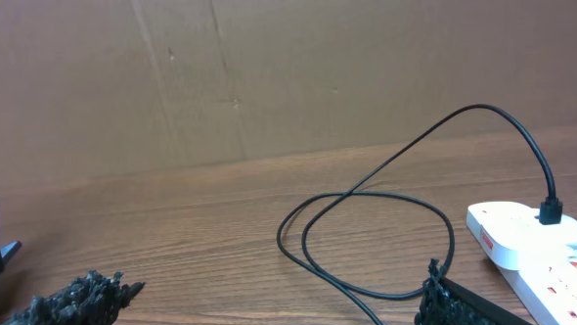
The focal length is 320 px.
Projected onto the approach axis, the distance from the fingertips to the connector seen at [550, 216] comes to 15.4 centimetres.
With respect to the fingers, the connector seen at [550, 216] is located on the right.
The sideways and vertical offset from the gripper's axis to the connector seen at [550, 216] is 23.2 centimetres right and 7.0 centimetres down.
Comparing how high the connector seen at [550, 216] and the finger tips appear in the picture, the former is higher.
